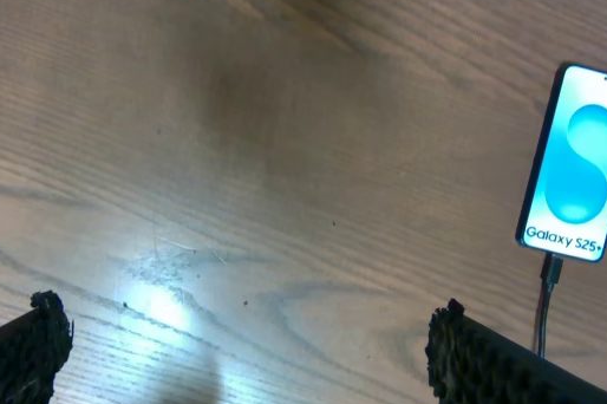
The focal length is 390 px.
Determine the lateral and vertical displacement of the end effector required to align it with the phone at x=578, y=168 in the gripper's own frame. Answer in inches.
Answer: Move the gripper 11.1 in right and 1.9 in down.
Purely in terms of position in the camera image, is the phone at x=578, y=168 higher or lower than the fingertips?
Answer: In the camera image, the phone at x=578, y=168 appears higher than the fingertips.
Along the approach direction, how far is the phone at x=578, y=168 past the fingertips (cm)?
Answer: Something like 23.1 cm.
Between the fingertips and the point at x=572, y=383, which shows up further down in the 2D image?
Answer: The point at x=572, y=383 is further down in the 2D image.
